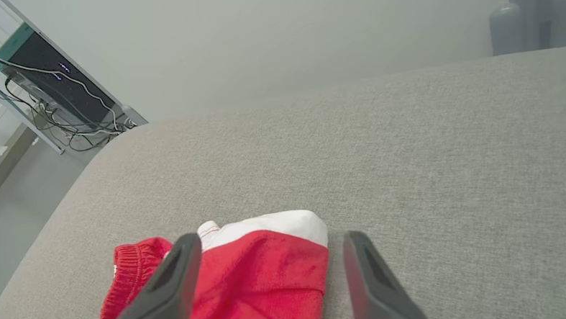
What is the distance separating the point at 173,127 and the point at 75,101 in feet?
3.493

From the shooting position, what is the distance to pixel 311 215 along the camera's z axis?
0.748ft

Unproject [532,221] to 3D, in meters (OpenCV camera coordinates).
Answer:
(0.132, 0.033, 0.189)

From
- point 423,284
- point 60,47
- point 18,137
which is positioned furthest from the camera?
point 18,137

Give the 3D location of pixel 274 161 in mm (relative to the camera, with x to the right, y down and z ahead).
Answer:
(-8, 2, 333)

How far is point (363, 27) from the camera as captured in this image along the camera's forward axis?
1.911 feet

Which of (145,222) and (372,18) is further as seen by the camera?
(372,18)

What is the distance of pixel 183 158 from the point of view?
1.414 ft

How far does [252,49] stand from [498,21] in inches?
16.02

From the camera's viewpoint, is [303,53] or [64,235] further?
[303,53]

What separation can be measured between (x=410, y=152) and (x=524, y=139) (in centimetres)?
6.9

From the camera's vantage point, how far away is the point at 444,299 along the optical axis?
0.183 m

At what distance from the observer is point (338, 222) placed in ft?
0.813

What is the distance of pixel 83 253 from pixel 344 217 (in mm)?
332

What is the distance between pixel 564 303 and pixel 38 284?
51.8 cm

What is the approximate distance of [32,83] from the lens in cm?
130.7

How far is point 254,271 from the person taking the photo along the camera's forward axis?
0.200 m

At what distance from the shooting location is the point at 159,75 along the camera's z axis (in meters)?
0.854

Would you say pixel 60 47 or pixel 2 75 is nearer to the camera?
pixel 60 47

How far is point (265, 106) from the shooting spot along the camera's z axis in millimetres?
417

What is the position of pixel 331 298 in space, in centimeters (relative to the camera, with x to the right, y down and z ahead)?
(3.0, 8.5, 21.3)

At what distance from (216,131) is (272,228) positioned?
0.797 feet

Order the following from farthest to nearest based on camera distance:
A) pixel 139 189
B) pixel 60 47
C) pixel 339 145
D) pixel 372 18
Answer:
pixel 60 47 > pixel 372 18 > pixel 139 189 > pixel 339 145
